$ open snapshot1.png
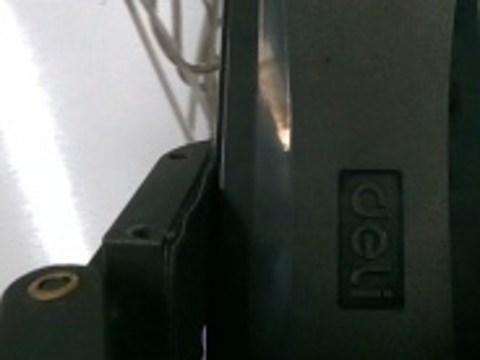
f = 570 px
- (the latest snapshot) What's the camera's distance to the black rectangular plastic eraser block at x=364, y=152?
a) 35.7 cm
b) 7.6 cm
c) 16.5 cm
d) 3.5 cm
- b
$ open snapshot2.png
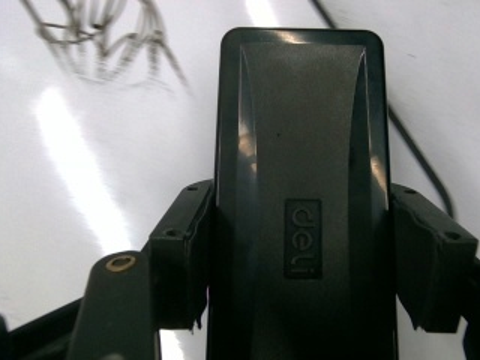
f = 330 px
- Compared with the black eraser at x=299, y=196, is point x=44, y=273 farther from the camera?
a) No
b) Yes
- b
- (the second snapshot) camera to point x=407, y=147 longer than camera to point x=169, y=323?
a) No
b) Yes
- b
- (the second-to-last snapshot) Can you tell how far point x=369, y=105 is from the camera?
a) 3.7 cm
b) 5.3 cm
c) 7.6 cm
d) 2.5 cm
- c
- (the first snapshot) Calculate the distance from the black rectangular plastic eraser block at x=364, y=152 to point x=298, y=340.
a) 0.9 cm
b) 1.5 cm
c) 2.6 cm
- c
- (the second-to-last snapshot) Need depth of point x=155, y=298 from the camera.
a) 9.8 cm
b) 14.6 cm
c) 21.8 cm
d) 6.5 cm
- d
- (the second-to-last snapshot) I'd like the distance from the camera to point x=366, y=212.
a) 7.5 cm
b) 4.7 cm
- a
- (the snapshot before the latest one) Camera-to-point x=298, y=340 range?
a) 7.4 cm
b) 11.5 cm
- a
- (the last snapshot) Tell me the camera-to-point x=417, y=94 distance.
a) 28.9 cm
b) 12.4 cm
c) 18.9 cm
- b
